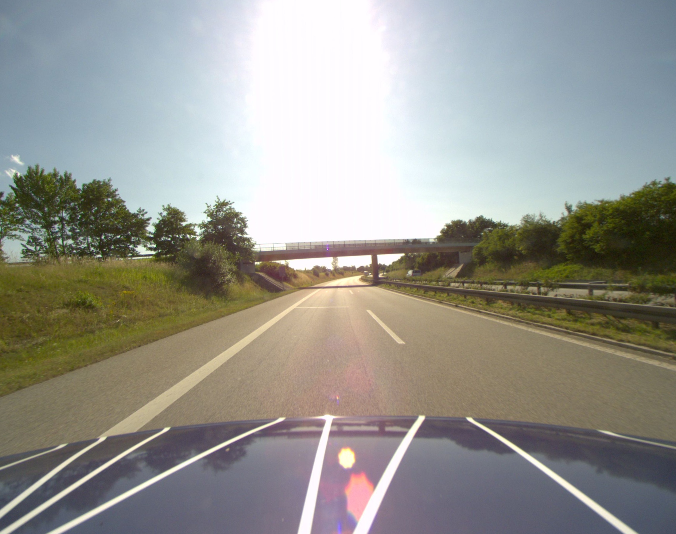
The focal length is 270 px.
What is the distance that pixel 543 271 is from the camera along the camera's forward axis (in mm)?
31505

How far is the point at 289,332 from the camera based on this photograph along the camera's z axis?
8128mm

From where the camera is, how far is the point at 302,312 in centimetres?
1271

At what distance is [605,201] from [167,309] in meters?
38.6

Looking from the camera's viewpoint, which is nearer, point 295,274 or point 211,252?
point 211,252

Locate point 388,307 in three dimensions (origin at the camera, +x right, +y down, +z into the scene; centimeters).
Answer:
(256, 208, 1382)

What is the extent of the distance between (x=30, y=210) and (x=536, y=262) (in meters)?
57.3

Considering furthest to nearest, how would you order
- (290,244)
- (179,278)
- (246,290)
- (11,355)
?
1. (290,244)
2. (246,290)
3. (179,278)
4. (11,355)

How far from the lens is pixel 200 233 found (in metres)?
31.6

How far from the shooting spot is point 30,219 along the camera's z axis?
1081 inches

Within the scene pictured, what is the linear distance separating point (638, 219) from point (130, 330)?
36476 millimetres

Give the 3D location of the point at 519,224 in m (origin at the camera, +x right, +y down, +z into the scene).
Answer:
(24.53, -5.67, 37.94)

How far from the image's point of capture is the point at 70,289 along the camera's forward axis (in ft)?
36.4

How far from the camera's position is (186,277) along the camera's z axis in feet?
68.3

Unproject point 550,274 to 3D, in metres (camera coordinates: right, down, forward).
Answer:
(22.60, 0.84, 29.68)

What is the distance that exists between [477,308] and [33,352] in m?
14.9

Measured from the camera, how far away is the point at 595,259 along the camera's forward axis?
26.7m

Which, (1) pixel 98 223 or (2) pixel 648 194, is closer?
(2) pixel 648 194

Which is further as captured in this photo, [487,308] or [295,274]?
[295,274]

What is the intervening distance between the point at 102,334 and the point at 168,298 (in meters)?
6.77

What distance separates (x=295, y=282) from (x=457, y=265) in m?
36.1

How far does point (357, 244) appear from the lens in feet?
156

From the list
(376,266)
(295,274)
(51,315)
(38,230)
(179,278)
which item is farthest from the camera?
(295,274)
